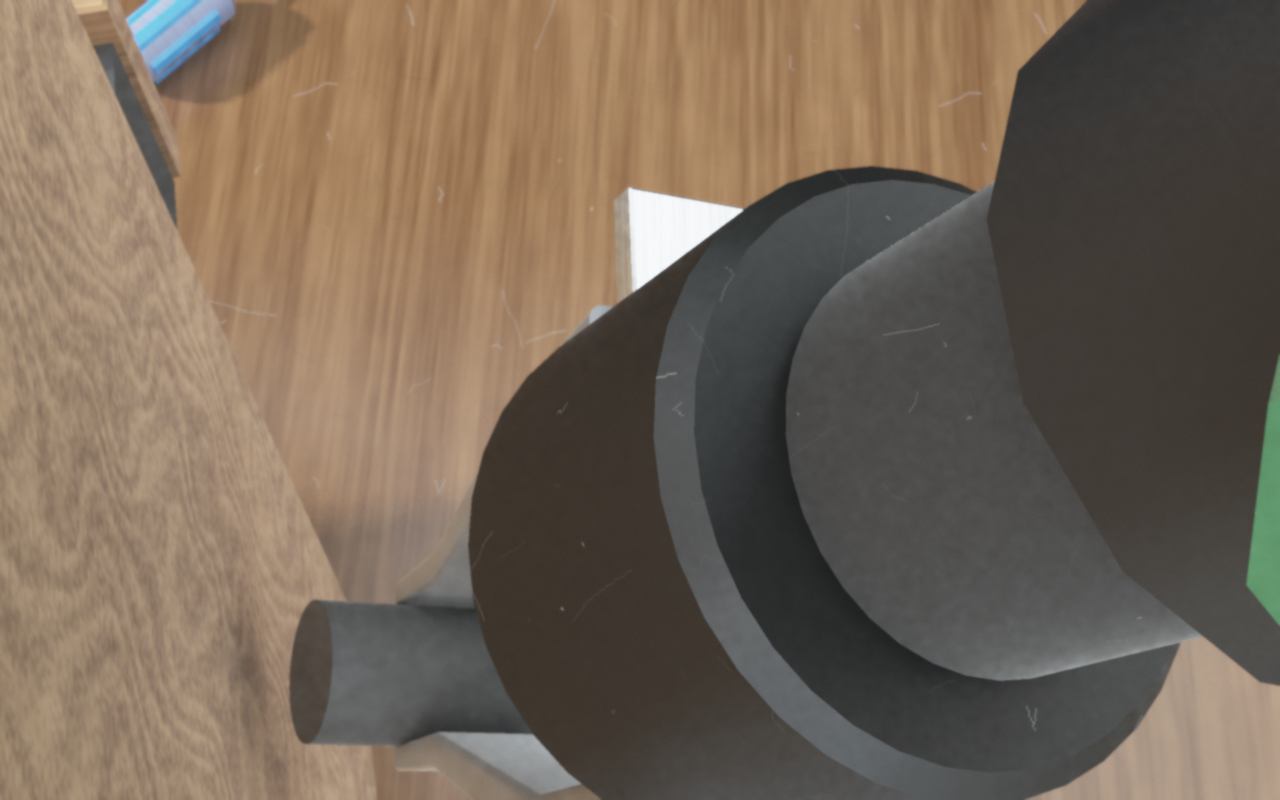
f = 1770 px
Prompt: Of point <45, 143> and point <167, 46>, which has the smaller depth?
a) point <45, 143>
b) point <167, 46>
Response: a

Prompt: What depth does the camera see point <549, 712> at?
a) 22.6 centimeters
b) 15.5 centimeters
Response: a

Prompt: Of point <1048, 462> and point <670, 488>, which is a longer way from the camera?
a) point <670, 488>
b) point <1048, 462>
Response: a

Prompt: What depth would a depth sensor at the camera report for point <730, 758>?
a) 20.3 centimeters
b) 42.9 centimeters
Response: a

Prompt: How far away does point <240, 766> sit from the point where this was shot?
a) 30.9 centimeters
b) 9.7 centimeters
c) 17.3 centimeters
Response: a

